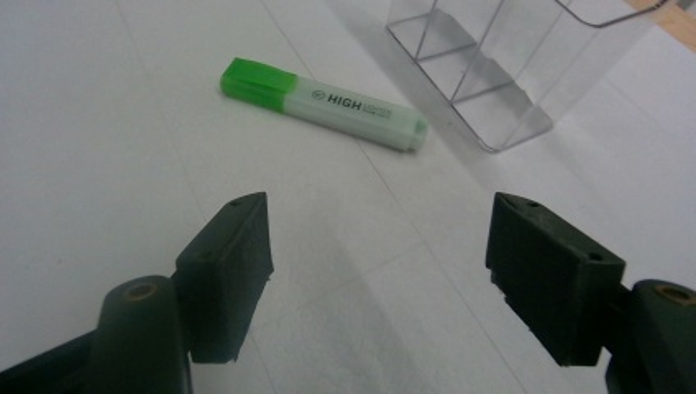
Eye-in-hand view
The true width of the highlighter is 0.9 in.
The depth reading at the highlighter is 8.0 in.
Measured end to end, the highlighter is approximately 4.7 in.
